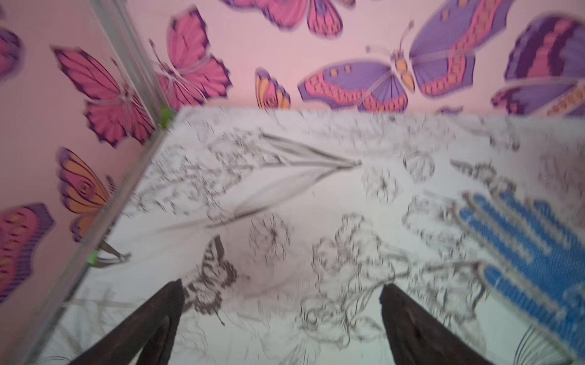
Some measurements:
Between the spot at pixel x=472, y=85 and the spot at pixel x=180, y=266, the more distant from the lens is the spot at pixel x=472, y=85.
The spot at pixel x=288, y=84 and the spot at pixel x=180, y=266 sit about 33.4 cm from each other.
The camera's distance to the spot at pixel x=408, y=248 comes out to 24.3 cm.
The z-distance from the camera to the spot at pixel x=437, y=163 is 32.3 cm.
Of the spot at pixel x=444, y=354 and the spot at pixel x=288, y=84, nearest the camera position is the spot at pixel x=444, y=354.
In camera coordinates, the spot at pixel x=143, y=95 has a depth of 39.8 cm.
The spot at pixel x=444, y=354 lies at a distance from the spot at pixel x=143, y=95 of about 50.2 cm.
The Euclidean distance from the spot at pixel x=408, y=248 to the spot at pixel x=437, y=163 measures 16.0 cm.
